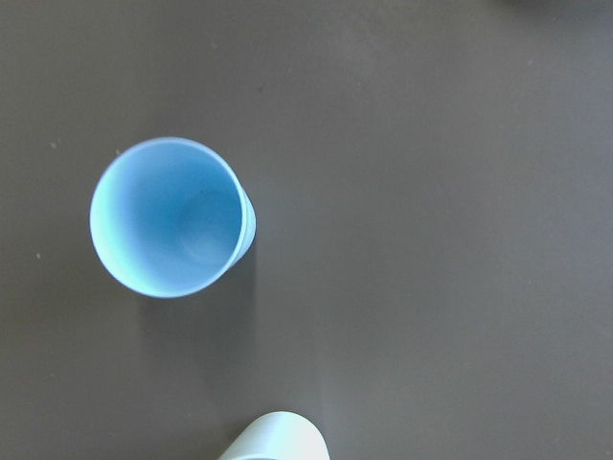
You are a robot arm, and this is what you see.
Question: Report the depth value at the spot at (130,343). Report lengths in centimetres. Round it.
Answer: approximately 30 centimetres

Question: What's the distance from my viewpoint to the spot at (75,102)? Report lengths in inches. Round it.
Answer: approximately 12 inches

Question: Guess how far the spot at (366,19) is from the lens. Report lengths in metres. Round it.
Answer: approximately 0.29 metres

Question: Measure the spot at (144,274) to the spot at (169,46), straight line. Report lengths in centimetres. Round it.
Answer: approximately 16 centimetres

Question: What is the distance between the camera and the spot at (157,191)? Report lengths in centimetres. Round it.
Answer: approximately 26 centimetres

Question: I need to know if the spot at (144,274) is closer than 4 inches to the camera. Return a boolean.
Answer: false

